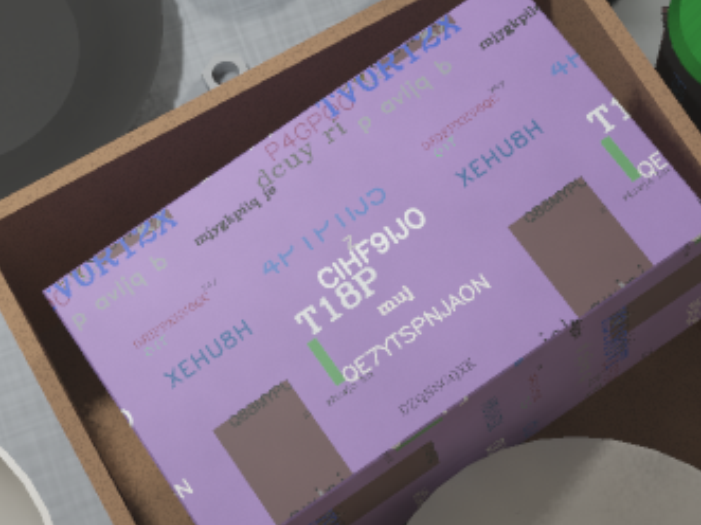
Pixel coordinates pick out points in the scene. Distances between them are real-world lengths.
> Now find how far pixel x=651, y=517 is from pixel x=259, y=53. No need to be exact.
roughly 30 centimetres
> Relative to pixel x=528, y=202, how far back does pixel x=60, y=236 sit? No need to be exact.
roughly 11 centimetres
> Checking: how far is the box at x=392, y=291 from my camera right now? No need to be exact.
roughly 66 centimetres
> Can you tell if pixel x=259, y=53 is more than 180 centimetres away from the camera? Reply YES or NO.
NO
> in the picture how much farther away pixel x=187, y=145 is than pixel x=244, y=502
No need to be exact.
roughly 12 centimetres
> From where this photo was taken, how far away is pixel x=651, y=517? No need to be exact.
roughly 72 centimetres
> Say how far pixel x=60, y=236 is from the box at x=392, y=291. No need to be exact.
roughly 17 centimetres
